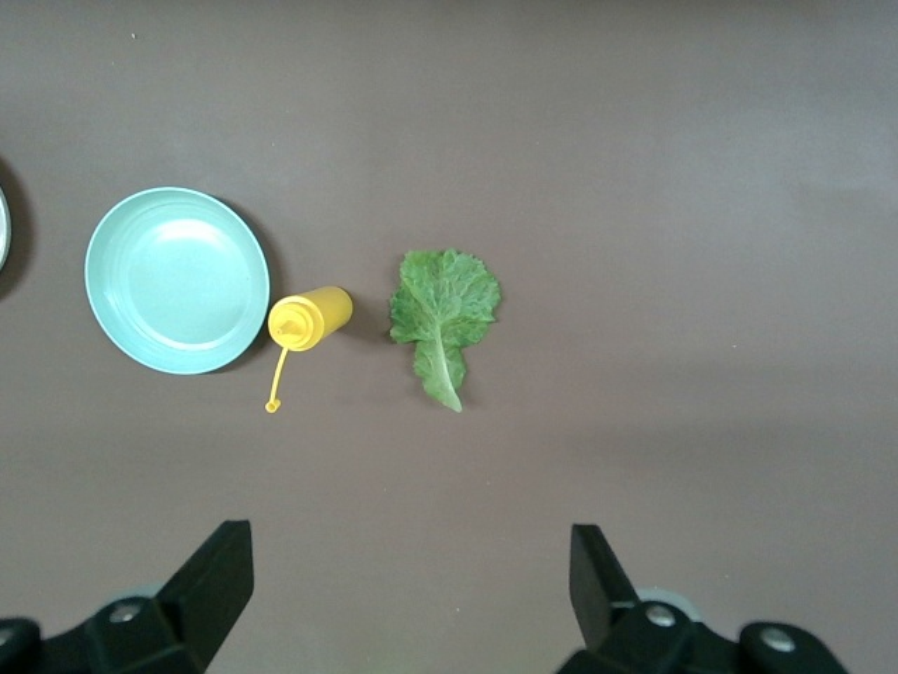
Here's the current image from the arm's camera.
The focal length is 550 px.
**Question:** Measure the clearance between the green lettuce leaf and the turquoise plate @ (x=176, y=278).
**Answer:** around 131 mm

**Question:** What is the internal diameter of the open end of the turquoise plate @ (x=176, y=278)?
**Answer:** around 185 mm

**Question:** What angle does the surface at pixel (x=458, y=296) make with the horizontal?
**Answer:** around 18 deg

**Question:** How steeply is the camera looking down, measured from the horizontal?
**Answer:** around 80 deg

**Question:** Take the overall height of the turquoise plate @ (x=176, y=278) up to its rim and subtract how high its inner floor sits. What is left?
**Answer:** around 18 mm

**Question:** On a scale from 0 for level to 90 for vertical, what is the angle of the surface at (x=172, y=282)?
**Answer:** around 1 deg

